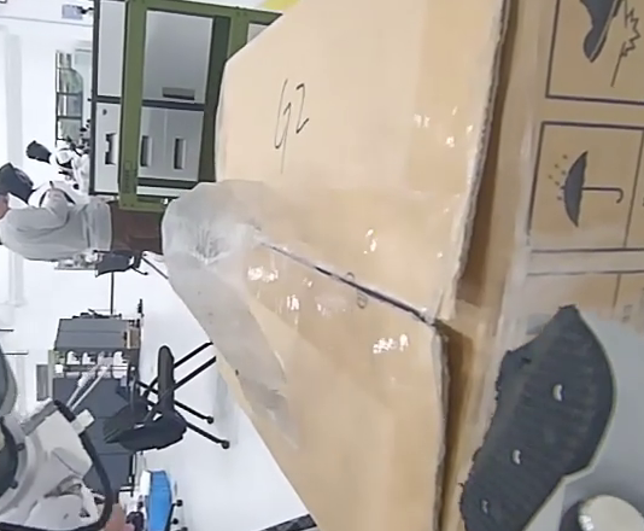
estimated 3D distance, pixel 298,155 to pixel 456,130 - 12.3 cm
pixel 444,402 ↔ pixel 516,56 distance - 9.1 cm
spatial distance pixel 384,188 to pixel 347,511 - 12.8 cm
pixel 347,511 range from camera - 22.7 cm
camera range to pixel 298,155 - 26.8 cm
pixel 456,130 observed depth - 15.4 cm
